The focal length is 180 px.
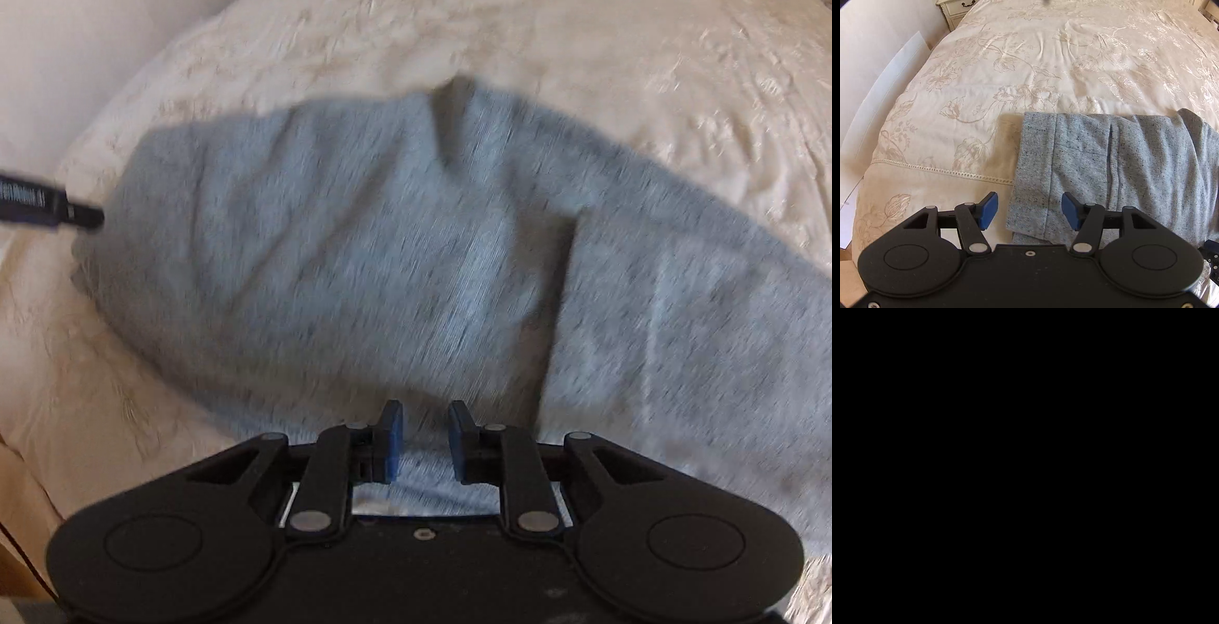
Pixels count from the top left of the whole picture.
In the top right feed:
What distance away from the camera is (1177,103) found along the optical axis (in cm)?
24.4

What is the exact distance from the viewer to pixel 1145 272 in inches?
1.57

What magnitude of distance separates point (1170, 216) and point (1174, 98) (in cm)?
23.1

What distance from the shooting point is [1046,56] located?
11.55 inches

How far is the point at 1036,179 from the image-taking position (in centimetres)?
19.5

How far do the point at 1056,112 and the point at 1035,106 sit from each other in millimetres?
32

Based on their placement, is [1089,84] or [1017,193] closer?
[1017,193]

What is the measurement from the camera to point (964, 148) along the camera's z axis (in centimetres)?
22.6

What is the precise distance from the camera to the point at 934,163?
0.22 m

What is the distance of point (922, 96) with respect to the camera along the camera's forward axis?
27.8 cm

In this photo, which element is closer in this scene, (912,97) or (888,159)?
(888,159)

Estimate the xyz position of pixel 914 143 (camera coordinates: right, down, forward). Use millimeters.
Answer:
(-187, -18, 235)

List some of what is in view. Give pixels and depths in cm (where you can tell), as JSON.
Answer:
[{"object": "white panel", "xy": [887, 90], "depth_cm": 73.3}, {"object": "white nightstand", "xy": [956, 9]}, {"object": "cream floral bedspread", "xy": [1030, 70], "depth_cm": 27.7}]

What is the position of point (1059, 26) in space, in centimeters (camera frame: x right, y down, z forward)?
(6.7, -31.8, 34.9)

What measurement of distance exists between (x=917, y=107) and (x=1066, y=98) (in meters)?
0.26

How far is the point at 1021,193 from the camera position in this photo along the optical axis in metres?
0.19

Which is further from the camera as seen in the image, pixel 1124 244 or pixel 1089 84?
pixel 1089 84

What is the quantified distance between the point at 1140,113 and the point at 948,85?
13.15 inches
